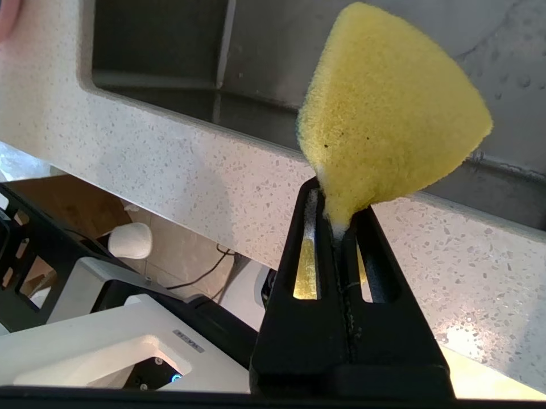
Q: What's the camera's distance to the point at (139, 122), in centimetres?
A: 36.5cm.
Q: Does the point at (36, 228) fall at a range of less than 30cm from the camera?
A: Nope.
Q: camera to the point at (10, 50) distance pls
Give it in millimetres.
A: 443mm.
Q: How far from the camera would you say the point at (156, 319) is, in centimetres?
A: 41.7cm.
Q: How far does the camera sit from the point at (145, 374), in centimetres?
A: 44.5cm.
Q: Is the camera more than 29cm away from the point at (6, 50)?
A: Yep.
